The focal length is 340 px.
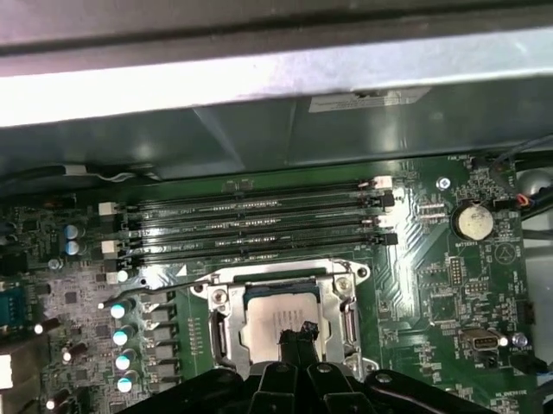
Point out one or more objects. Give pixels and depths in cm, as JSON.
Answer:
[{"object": "chip", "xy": [269, 323], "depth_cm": 19.0}, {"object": "motherboard", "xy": [432, 294], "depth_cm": 19.9}]

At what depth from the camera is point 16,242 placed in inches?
7.84

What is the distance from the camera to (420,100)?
3.86 inches

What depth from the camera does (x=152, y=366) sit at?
0.197 meters

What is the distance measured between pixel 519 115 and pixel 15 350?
257 mm

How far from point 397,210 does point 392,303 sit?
55mm

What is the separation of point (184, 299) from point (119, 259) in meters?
0.043

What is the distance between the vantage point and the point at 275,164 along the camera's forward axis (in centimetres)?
18.3

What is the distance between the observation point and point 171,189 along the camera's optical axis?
7.86 inches

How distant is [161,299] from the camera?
0.193 metres

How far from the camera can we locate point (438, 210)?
0.200 metres

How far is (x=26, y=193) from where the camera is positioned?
195 millimetres

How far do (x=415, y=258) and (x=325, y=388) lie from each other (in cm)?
12.3

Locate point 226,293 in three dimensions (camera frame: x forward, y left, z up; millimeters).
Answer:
(194, 27, -46)

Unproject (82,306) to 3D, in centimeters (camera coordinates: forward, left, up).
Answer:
(19.9, 11.3, -5.6)

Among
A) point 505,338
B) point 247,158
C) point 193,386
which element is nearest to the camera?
point 193,386

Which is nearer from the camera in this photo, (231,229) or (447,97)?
(447,97)
